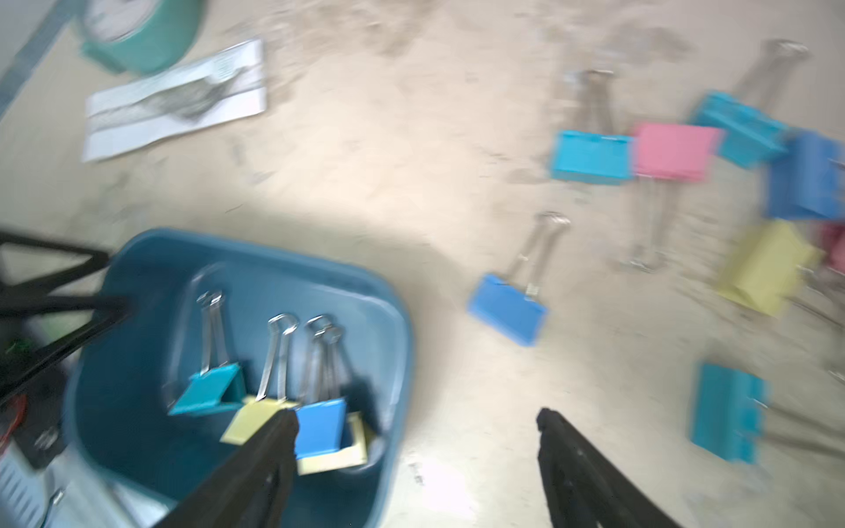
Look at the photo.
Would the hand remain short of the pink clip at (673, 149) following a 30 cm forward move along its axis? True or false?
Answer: false
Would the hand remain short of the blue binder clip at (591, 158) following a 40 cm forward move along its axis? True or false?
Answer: false
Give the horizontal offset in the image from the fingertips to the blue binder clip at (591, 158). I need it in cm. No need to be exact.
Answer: 13 cm right
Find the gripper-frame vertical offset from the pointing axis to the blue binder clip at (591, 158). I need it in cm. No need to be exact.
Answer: 5 cm up
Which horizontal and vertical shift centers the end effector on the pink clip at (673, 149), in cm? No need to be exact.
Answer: 18 cm right; 6 cm up
